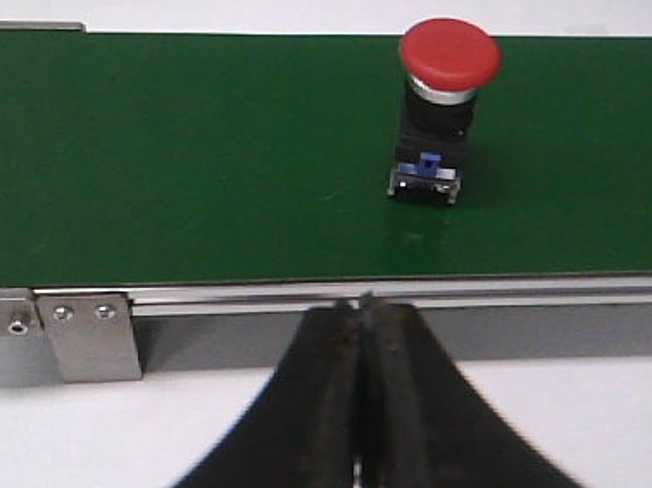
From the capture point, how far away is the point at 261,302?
0.341 meters

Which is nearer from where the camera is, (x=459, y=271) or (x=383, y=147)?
(x=459, y=271)

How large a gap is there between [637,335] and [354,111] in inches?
6.85

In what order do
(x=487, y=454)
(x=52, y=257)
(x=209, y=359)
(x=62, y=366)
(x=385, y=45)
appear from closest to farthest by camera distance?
(x=487, y=454) < (x=52, y=257) < (x=62, y=366) < (x=209, y=359) < (x=385, y=45)

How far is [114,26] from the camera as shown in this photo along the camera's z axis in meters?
0.518

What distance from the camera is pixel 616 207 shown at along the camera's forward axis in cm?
36.3

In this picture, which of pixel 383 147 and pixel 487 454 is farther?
pixel 383 147

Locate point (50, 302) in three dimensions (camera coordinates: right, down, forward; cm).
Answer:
(-10.4, 2.2, 32.9)

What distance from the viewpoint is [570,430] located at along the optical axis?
379 millimetres

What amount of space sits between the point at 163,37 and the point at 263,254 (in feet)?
0.463

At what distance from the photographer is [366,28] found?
52.9cm

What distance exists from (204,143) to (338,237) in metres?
0.077

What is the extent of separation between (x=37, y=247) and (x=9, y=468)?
92mm

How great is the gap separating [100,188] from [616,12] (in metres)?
0.371

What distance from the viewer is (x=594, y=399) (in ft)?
1.274

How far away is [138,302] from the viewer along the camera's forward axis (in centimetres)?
33.5

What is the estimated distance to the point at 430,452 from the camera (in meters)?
0.077

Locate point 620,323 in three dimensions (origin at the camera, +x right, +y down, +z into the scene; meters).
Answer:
(0.143, 0.038, 0.413)

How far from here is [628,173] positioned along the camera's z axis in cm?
37.5

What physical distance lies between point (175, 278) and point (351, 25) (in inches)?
10.29

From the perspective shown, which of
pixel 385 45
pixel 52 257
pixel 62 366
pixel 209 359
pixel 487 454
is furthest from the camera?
pixel 385 45

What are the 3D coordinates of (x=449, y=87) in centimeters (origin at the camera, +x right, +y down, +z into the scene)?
(4.5, -5.7, 30.2)

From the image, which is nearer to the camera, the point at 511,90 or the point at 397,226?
the point at 397,226
